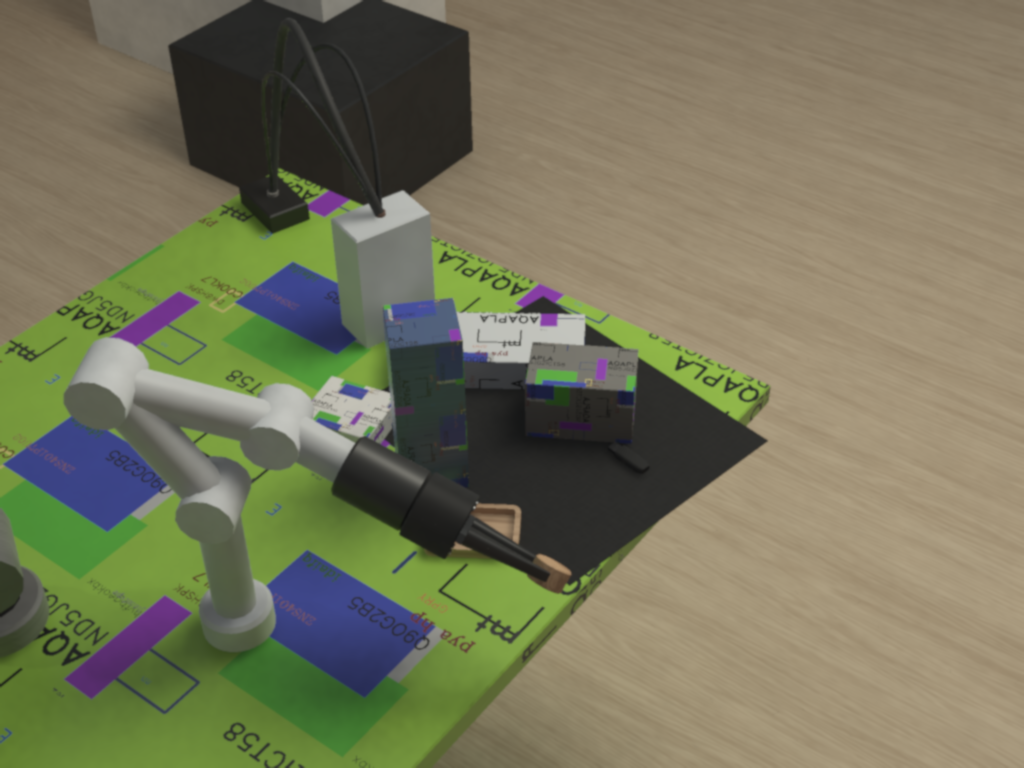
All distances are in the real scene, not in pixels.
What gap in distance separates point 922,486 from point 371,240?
4.006 feet

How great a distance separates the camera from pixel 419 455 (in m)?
1.530

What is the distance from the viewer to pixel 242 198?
1.969 meters

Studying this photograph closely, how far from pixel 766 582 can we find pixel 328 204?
91.5 centimetres

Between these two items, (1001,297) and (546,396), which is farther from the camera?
(1001,297)

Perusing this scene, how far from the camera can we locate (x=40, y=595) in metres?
1.425

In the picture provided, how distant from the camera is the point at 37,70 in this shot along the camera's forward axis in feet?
11.710

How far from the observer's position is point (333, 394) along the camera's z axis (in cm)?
164.3

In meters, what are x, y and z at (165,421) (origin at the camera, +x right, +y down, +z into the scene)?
(-0.297, 0.032, 1.263)

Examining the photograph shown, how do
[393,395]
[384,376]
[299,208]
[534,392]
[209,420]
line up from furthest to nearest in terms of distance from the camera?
1. [299,208]
2. [384,376]
3. [534,392]
4. [393,395]
5. [209,420]

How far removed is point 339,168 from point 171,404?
1723 mm

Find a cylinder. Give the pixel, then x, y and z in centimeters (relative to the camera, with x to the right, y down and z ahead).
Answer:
[555,574], at (3.8, 16.8, 130.5)

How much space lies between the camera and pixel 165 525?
1.538m

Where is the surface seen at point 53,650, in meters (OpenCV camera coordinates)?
(-0.440, 0.256, 1.415)

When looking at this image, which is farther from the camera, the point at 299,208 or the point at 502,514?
the point at 299,208

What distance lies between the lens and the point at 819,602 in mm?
2286

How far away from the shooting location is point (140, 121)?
11.108 ft

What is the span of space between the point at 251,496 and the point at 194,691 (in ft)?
0.836
